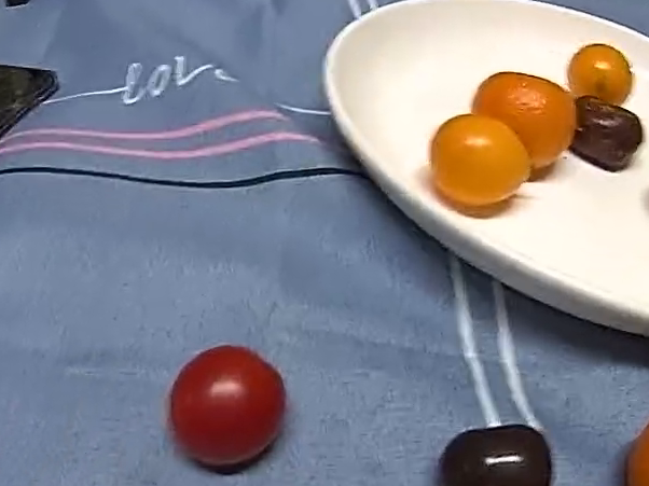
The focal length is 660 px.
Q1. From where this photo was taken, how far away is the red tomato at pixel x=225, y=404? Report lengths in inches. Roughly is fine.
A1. approximately 7 in

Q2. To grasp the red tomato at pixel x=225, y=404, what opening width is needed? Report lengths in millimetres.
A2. approximately 32 mm

